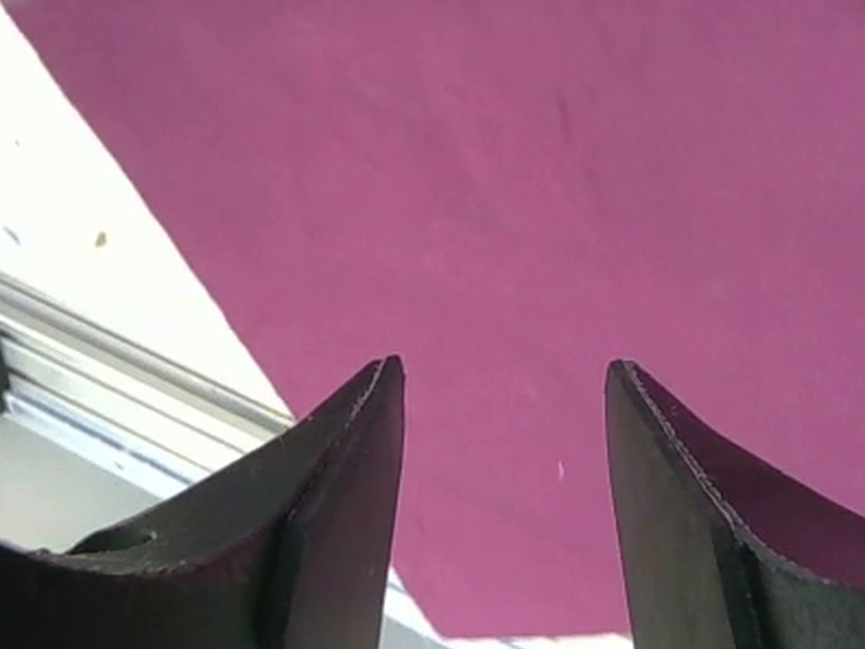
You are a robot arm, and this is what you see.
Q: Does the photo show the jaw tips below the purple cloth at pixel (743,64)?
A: yes
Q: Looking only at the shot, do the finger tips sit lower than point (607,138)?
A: yes
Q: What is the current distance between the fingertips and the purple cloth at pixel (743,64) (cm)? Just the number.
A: 13.6
